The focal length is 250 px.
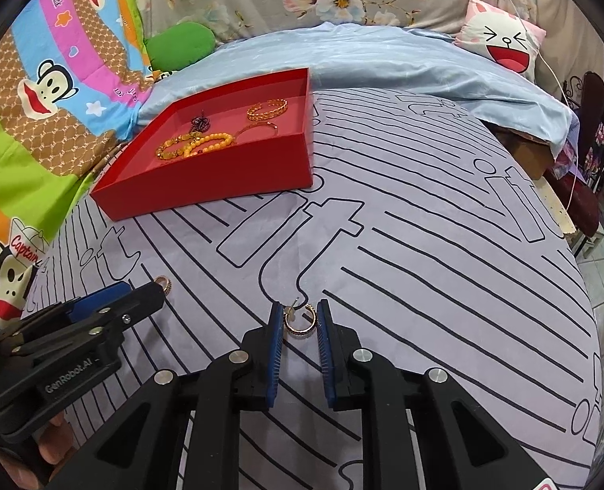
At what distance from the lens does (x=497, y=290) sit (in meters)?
0.118

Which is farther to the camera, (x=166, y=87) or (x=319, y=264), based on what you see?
(x=166, y=87)

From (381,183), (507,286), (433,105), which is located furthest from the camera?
(433,105)

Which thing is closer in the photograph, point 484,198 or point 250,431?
point 250,431

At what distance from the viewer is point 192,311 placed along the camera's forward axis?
0.148 m

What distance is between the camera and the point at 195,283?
0.160 metres

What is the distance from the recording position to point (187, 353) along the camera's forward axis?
5.16 inches

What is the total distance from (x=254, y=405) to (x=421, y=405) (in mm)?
54

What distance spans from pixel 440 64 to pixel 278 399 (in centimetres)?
61.4

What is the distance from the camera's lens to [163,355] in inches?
5.17

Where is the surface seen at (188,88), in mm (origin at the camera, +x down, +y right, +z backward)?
(-348, -251, -423)

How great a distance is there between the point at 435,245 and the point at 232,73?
1.693ft

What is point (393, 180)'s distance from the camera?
188 millimetres

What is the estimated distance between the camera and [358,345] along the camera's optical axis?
0.288 feet

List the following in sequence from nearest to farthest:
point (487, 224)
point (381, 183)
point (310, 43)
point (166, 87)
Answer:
point (487, 224), point (381, 183), point (166, 87), point (310, 43)

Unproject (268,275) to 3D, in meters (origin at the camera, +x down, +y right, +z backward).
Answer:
(0.020, -0.021, -0.155)

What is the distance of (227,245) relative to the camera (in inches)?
6.89

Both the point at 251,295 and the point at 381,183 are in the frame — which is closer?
the point at 251,295

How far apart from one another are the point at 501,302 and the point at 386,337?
0.080 m

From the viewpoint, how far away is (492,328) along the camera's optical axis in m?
0.106

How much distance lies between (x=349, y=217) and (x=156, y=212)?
188 millimetres

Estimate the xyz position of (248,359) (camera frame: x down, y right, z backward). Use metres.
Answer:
(0.039, -0.018, -0.075)

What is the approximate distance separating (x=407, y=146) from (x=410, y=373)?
0.701 feet
